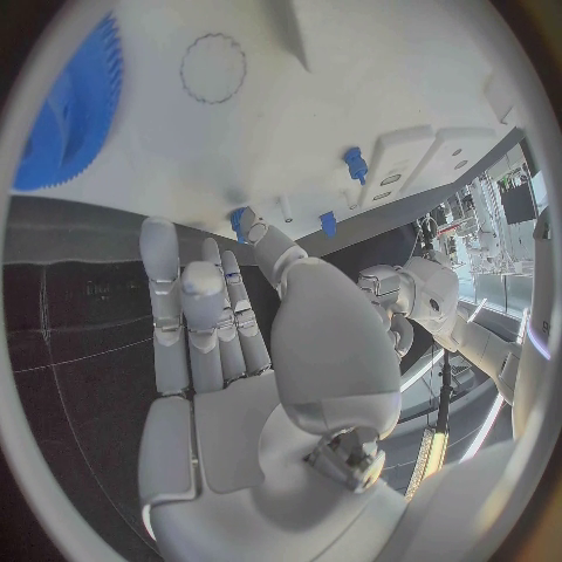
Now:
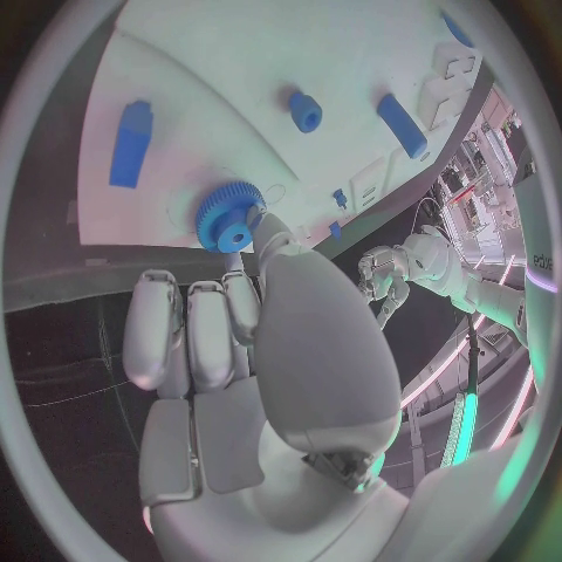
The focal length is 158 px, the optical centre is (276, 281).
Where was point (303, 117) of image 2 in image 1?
moved
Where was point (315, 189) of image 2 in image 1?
[319, 117]
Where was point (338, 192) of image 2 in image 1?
[355, 152]
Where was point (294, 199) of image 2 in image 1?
[270, 121]
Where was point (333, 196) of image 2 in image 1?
[343, 157]
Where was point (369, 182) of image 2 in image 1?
[401, 159]
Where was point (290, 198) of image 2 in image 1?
[262, 112]
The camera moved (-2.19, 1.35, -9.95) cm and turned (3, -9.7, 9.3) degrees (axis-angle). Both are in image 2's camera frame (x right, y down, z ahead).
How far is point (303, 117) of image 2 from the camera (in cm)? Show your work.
Same point in image 1: it moved, so can't triangulate
Depth by eye ≈ 5.4 cm
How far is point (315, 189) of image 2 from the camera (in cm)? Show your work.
Same point in image 1: (319, 117)
Lens distortion: too large to triangulate
Depth by eye ≈ 16.4 cm
